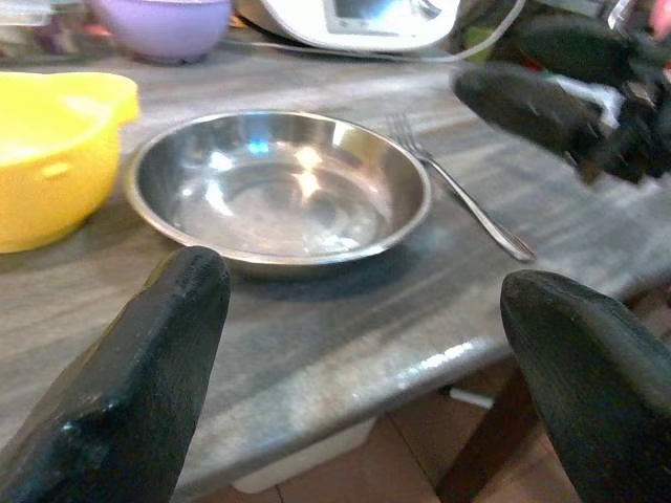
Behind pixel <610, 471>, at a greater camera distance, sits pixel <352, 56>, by 486 mm.
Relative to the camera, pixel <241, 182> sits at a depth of 270 mm.
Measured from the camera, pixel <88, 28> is 423 mm away.
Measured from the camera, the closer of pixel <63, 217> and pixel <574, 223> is pixel <63, 217>.
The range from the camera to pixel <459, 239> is 271 mm.
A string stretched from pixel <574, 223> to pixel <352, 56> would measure 370 mm.
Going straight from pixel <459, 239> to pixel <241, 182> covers 142 mm.
